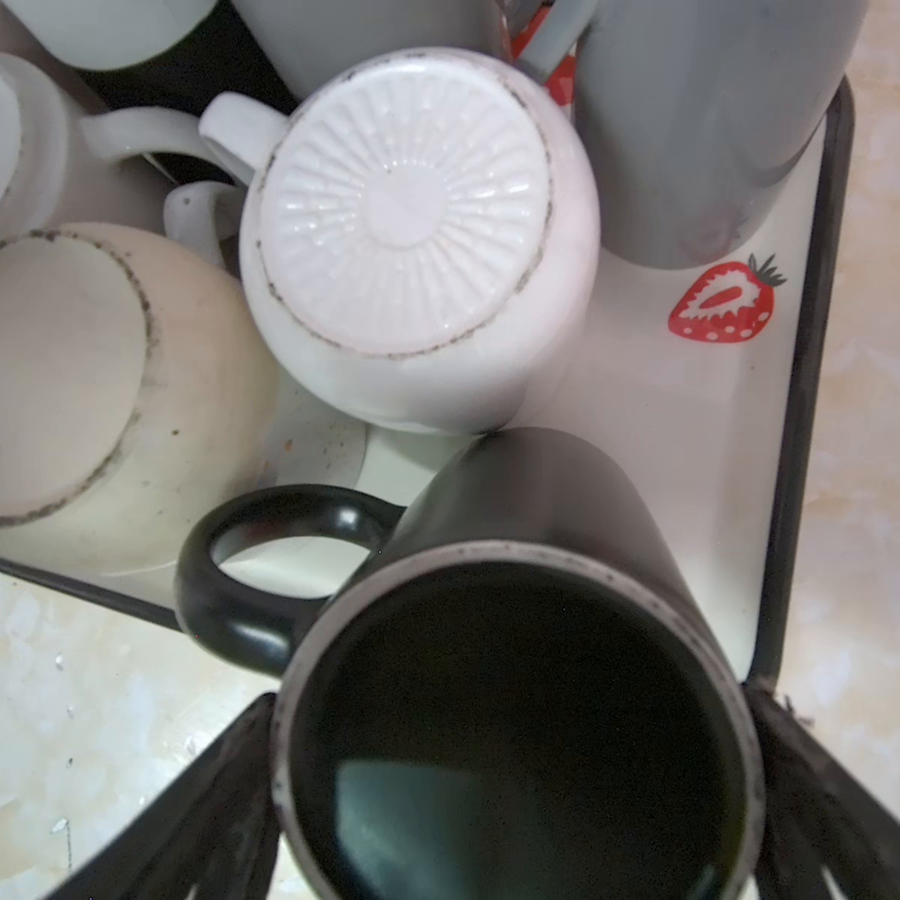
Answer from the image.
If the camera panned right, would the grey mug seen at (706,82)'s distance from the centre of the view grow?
no

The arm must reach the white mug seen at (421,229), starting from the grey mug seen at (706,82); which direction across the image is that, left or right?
left

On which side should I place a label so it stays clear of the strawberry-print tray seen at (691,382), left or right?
left

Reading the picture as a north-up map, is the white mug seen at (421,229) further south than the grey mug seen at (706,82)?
yes

